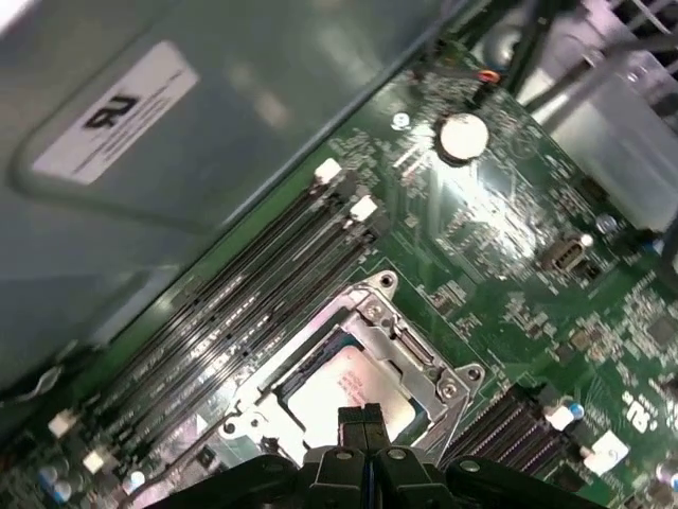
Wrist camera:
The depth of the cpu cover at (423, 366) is 178 millimeters.
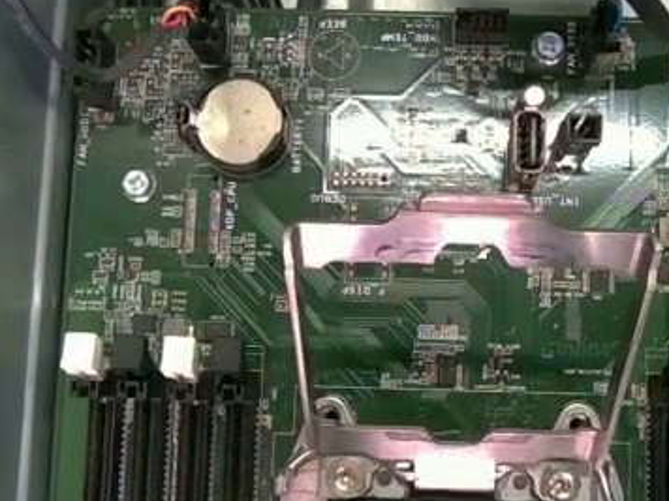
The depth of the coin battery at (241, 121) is 175 millimeters.
